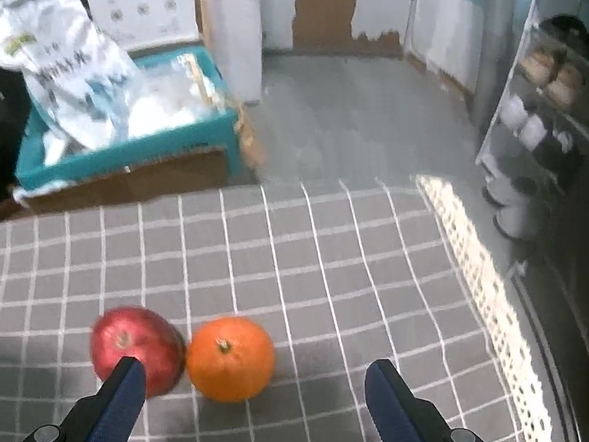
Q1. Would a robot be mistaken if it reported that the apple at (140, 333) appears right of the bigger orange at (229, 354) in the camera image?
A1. yes

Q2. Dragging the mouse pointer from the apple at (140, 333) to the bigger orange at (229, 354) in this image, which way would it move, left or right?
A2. right

